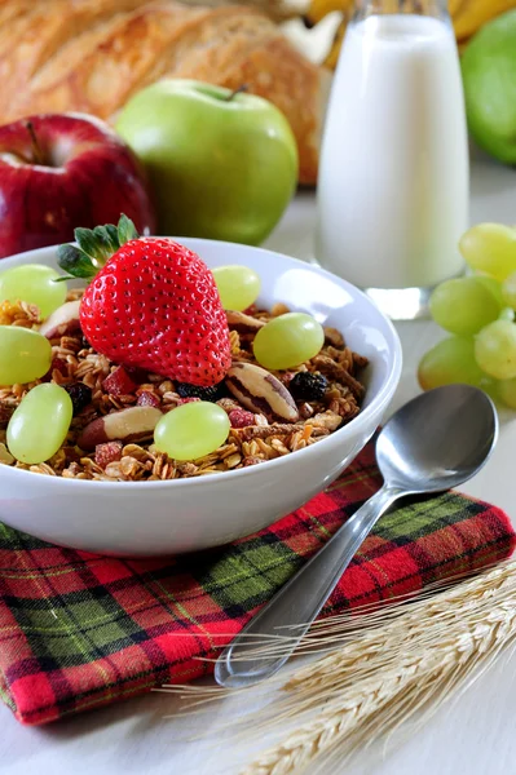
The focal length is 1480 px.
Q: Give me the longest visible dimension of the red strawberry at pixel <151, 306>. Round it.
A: 6 cm
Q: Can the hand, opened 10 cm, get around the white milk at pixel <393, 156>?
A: Yes
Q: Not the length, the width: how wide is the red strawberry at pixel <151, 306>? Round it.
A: 4 cm
